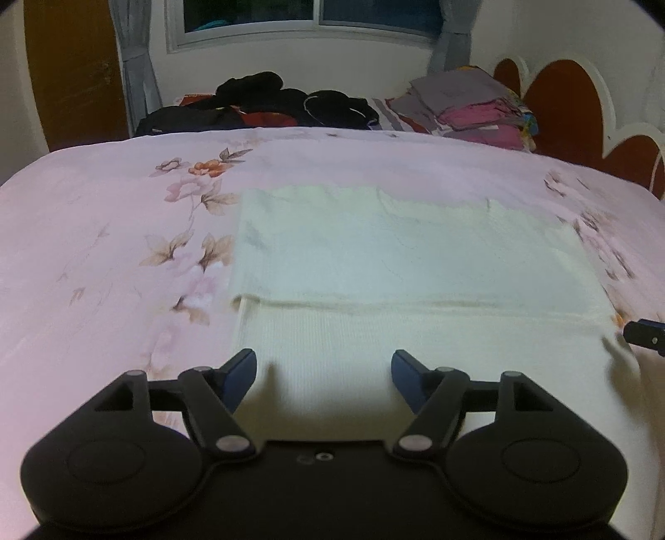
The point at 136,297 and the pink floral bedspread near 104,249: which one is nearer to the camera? The point at 136,297.
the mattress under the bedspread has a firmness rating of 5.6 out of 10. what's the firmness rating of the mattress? 5.6 out of 10
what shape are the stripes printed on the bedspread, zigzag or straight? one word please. neither (flowers)
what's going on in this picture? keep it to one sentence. a black gripper is held over a bed where a pale garment is laid out, with piles of fabric near the window behind it.
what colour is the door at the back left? brown
